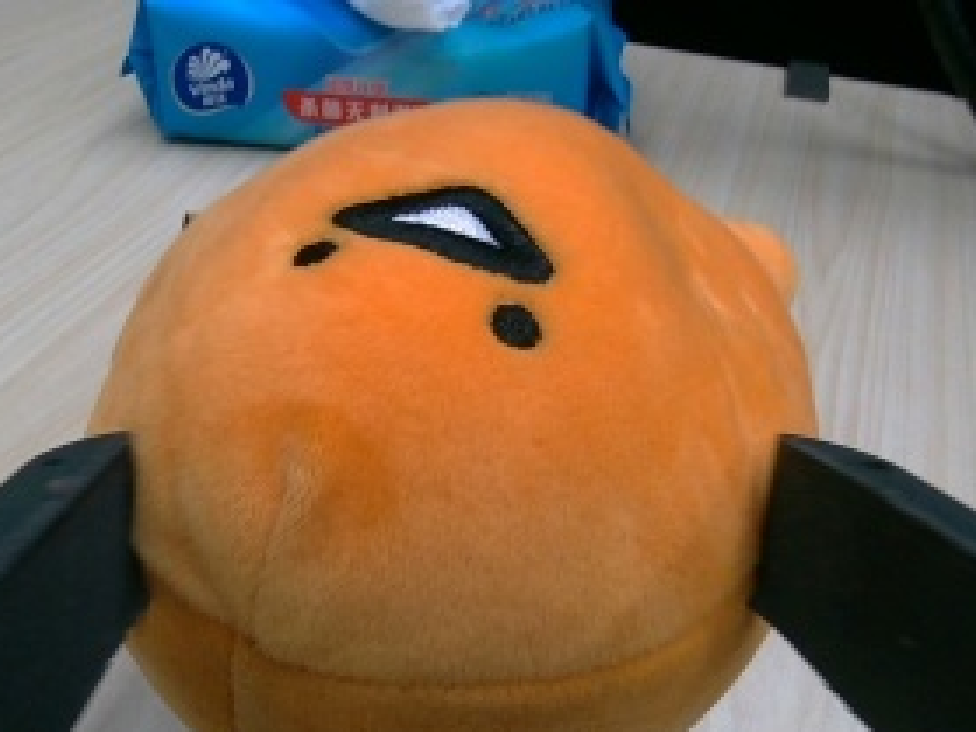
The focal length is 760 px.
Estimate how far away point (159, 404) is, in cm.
8.5
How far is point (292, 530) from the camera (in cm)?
7.5
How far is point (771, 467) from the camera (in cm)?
9.3
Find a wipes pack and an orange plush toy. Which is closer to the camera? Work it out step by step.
Wipes pack: pixel (264, 71), depth ≈ 30.9 cm
Orange plush toy: pixel (456, 394), depth ≈ 7.5 cm
Comparison: 7.5 < 30.9
Answer: orange plush toy
